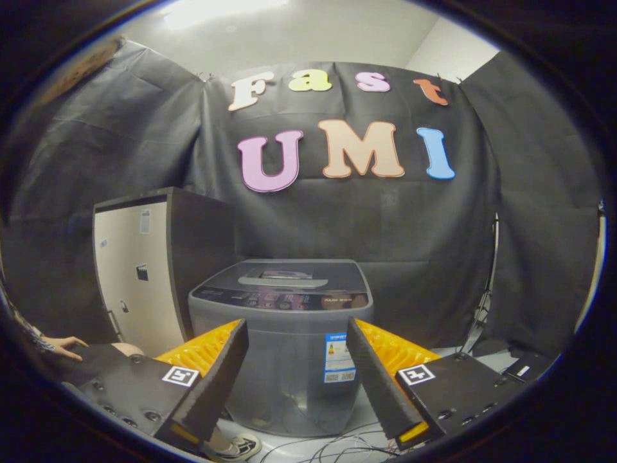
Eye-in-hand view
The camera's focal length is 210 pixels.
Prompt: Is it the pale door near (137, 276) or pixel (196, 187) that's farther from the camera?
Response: Pixel (196, 187) sits farther back.

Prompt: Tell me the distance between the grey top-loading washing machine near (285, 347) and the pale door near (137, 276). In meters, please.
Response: Roughly 0.373 meters.

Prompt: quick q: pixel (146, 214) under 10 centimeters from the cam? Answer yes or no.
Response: No

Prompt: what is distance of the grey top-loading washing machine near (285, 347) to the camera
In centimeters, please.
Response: It's about 32.3 centimeters away.

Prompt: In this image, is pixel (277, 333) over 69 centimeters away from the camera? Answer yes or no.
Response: No

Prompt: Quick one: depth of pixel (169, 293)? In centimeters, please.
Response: 35.1 centimeters or so.

